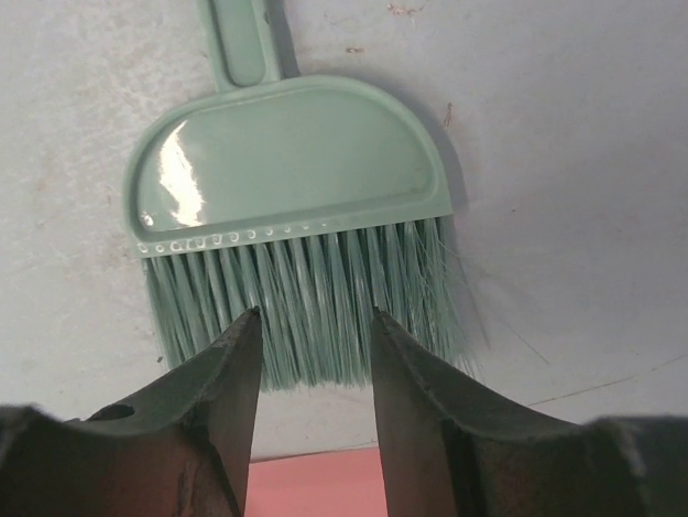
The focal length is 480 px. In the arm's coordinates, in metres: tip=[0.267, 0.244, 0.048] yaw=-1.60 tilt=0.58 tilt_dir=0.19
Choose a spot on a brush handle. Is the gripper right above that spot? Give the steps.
Brush handle: pixel (237, 24)
Going straight down, the gripper lands at: (329, 280)
Gap right in the picture: about -0.032 m
Gap up in the picture: about 0.088 m
Picture right, in the arm's axes = (cos(yaw), sin(yaw)) = (cos(-1.60), sin(-1.60)) = (-0.029, -1.000)
Picture up, in the arm's axes = (-sin(yaw), cos(yaw)) = (1.000, -0.029)
Move = gap right * picture right + gap up * picture up = -0.032 * (-0.029, -1.000) + 0.088 * (1.000, -0.029) = (0.089, 0.029) m
New position = tip + move = (0.267, 0.244) + (0.089, 0.029) = (0.356, 0.273) m
Length of the move = sqrt(0.089^2 + 0.029^2) = 0.094 m
Lined up (within 0.02 m)? 0.094 >= 0.02, so no
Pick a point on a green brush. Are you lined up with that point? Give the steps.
Green brush: pixel (286, 195)
Going straight down, the gripper lands at: (329, 280)
Gap right in the picture: about -0.016 m
Gap up in the picture: about 0.032 m
Picture right, in the arm's axes = (cos(yaw), sin(yaw)) = (cos(-1.60), sin(-1.60)) = (-0.029, -1.000)
Picture up, in the arm's axes = (-sin(yaw), cos(yaw)) = (1.000, -0.029)
Move = gap right * picture right + gap up * picture up = -0.016 * (-0.029, -1.000) + 0.032 * (1.000, -0.029) = (0.032, 0.015) m
New position = tip + move = (0.267, 0.244) + (0.032, 0.015) = (0.299, 0.259) m
Length of the move = sqrt(0.032^2 + 0.015^2) = 0.035 m
Lined up (within 0.02 m)? 0.035 >= 0.02, so no
